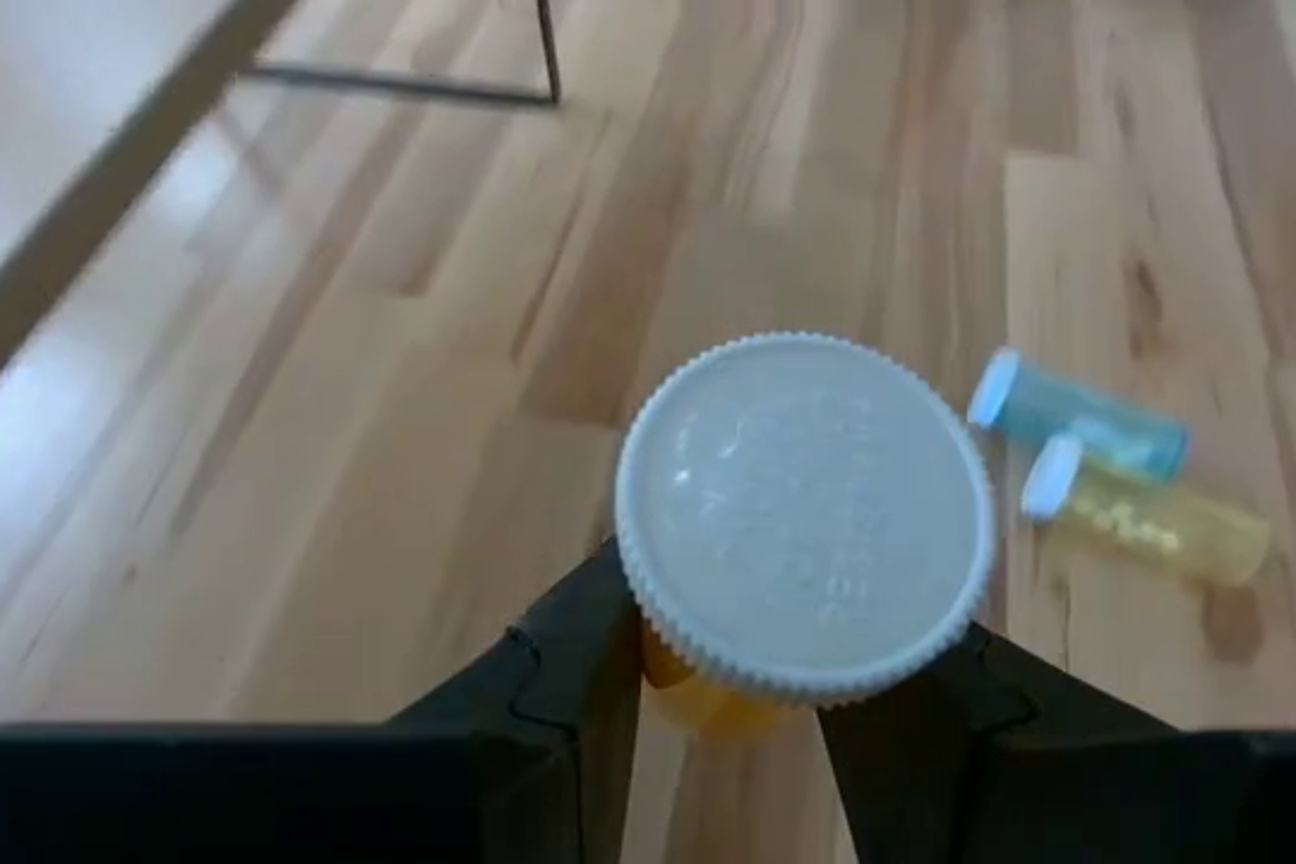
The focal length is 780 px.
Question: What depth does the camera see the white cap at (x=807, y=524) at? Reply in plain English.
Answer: Maybe 6.5 centimetres.

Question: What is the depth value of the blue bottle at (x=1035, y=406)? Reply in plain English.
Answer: The depth is 25.1 centimetres.

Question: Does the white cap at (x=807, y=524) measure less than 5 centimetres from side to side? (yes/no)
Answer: yes

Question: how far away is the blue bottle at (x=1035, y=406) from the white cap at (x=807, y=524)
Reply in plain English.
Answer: Roughly 21.6 centimetres in a straight line.

